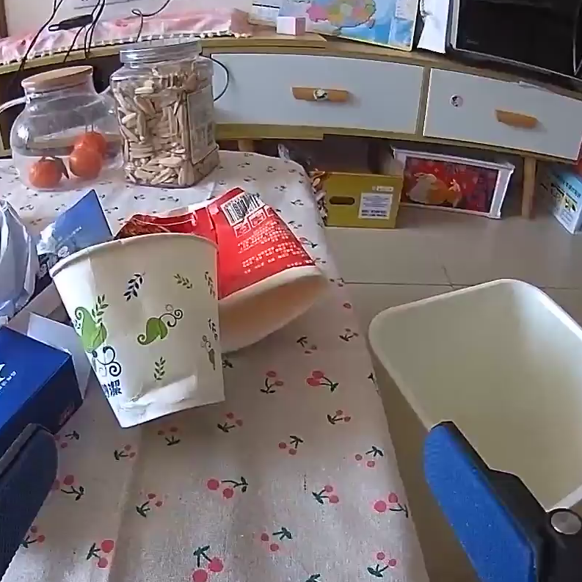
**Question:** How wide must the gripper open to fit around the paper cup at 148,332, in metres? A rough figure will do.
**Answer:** 0.07

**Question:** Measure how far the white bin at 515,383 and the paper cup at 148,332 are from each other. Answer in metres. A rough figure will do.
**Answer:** 0.44

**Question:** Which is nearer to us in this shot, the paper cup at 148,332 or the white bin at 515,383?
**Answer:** paper cup

